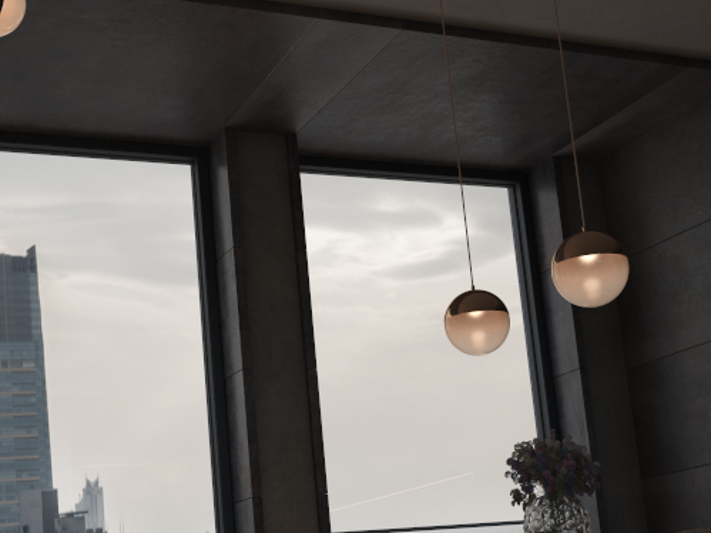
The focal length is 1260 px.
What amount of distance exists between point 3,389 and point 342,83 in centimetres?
207

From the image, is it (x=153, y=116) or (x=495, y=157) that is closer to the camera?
(x=153, y=116)

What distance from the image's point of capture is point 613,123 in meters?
6.62

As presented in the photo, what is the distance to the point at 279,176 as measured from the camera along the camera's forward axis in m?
6.27

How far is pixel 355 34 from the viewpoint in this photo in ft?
17.6

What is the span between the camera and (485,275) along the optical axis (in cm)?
696

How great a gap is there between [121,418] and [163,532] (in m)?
0.57

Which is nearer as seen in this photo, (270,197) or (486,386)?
(270,197)

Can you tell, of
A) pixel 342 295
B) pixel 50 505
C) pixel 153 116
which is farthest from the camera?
pixel 342 295

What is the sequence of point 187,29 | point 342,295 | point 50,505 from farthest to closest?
point 342,295 → point 50,505 → point 187,29

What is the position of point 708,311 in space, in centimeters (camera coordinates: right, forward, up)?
(177, 629, -23)

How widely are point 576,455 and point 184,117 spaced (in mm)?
2840

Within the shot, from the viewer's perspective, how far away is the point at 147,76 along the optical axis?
5.55 metres

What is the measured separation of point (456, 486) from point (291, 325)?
1283mm

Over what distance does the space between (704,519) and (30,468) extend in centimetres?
329

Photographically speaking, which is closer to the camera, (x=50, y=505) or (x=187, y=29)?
(x=187, y=29)

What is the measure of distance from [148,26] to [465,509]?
2966 millimetres

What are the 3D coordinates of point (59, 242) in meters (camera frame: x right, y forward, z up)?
(-1.40, 5.97, 0.11)

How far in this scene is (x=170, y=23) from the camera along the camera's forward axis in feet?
16.7

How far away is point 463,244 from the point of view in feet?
22.8

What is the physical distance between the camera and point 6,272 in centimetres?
582

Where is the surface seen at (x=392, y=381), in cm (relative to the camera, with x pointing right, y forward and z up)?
(19, 652, -60)

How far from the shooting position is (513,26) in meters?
5.52
